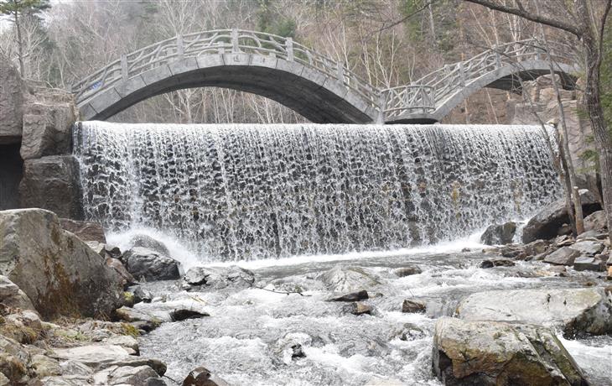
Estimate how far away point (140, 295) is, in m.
7.86
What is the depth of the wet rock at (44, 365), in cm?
370.1
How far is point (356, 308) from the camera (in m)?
6.83
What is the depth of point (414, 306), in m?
6.73
